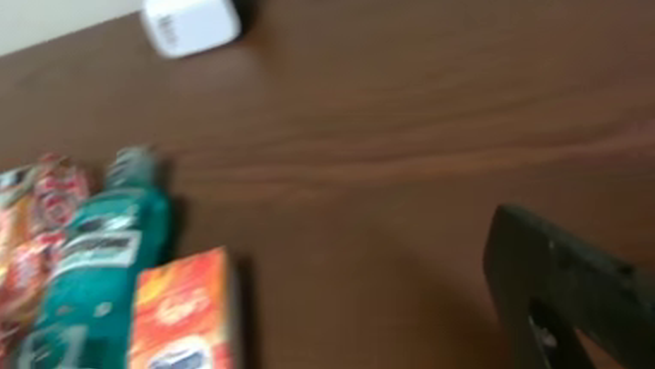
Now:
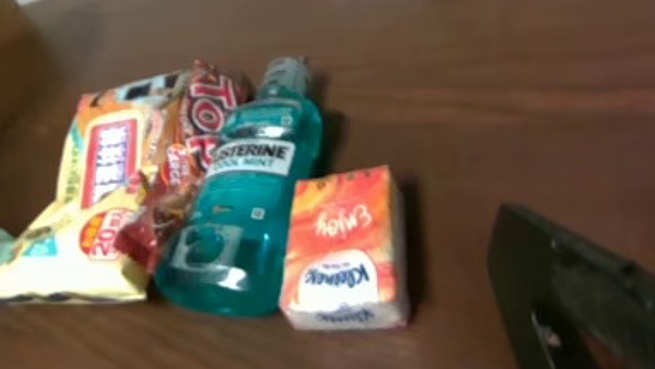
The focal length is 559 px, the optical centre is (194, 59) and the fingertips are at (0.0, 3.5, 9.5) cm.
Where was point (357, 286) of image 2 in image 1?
out of view
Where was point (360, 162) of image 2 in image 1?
[201, 244]
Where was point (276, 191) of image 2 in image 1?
[121, 283]
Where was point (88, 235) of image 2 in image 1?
out of view
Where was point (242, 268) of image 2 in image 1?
[88, 367]
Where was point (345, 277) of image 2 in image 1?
[186, 363]
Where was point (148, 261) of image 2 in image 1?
out of view
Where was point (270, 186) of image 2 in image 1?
[115, 278]
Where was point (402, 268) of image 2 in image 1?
[237, 347]
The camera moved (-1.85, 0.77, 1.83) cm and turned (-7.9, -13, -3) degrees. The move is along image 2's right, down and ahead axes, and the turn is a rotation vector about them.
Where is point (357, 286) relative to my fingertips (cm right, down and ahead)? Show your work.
In image 1: out of view, so can't triangulate
Estimated depth ~ 23.6 cm
Right of the camera ~ 7.0 cm
Down from the camera ~ 9.7 cm
From the fingertips = (right, down, depth) - fingertips = (7.0, 9.7, 23.6) - (0.0, 3.5, 9.5) = (7.0, 6.2, 14.1) cm
If I closed now, would that point be between the fingertips? no
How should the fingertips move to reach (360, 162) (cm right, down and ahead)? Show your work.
In image 1: (201, 244)
Lens distortion: small
With the camera's turn undone = (201, 244) rotated by (7.9, 13, 3) degrees = (320, 169)
Shift in x = 320 - 360 = -40 px
Pixels from centre = 320 - 194 = 126 px
Depth = (focal length * move right - pixels from centre * move ahead) / shift = (559 * (-1.85) - 126 * 1.83) / (-40) = (-1034.15 - 230.58) / (-40) = -1264.73 / (-40) = 31.6 cm
Right of the camera = (x - centre x) * depth / focal length = (360 - 194) * 31.6 / 559 = 9.4 cm
Down from the camera = (y - centre y) * depth / focal length = (162 - 59) * 31.6 / 559 = 5.8 cm
From the fingertips = (right, down, depth) - fingertips = (9.4, 5.8, 31.6) - (0.0, 3.5, 9.5) = (9.4, 2.3, 22.1) cm
If I closed now, would that point be between the fingertips? no
